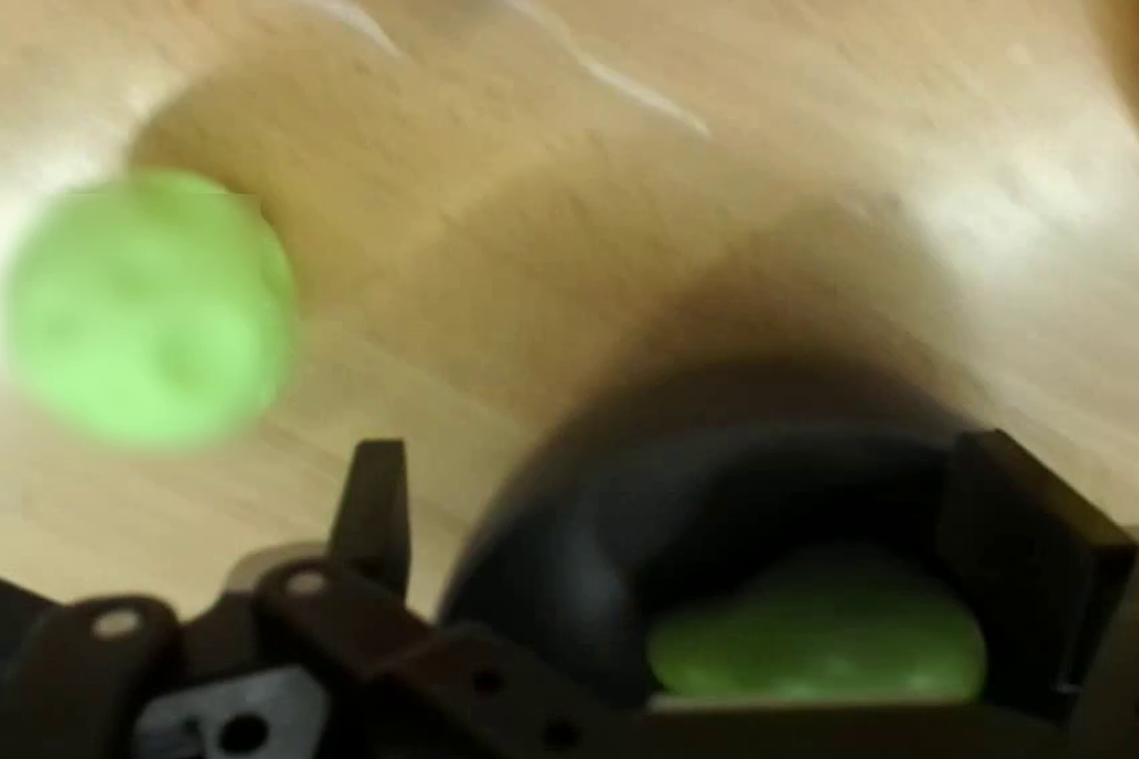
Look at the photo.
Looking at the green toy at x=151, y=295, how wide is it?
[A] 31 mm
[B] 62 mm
B
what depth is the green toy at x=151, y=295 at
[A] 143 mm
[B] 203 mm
B
